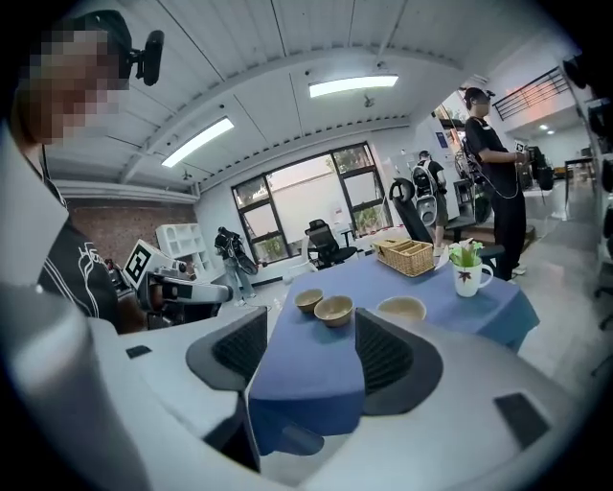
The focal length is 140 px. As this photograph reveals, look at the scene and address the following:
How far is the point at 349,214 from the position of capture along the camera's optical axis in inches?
132.34

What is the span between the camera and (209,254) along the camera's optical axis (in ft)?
10.659

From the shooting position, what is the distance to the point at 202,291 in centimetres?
18.0

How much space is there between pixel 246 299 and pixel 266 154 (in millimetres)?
3229

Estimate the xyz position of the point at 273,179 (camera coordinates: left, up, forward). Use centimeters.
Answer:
(89.6, 154.1, 341.3)

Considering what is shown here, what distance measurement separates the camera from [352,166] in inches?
127.07

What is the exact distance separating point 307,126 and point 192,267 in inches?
150.78

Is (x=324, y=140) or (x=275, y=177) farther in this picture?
(x=275, y=177)

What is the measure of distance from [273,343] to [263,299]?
8.234ft

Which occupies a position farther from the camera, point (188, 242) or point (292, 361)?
point (188, 242)

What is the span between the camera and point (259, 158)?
2.955 meters

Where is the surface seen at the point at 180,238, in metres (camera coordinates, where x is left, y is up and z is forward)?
(2.684, 0.061, 2.434)

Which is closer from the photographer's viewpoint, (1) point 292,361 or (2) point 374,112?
(1) point 292,361

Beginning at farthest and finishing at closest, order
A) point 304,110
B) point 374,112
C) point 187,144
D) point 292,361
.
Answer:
point 374,112 > point 304,110 > point 187,144 > point 292,361

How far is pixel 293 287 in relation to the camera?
0.754m

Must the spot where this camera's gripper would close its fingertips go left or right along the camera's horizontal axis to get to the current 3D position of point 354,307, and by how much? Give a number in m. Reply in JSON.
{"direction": "right", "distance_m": 0.157}

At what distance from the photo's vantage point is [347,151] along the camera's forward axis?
3180 millimetres

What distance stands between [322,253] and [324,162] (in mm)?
2298

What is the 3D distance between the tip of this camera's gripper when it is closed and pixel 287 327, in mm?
410

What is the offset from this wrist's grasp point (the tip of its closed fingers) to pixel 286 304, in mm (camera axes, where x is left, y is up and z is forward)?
(90, -221, 486)

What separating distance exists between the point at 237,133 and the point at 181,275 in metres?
2.865

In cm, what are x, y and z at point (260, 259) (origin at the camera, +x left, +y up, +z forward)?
(130.6, -48.3, 371.2)

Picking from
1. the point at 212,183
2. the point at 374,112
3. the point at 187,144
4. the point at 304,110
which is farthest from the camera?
the point at 212,183

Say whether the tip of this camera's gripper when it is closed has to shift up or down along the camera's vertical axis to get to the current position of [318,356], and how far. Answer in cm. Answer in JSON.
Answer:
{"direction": "down", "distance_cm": 22.3}

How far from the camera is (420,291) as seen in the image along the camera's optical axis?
0.379 m

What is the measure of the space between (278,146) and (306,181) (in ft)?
3.484

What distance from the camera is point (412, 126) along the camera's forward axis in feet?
8.334
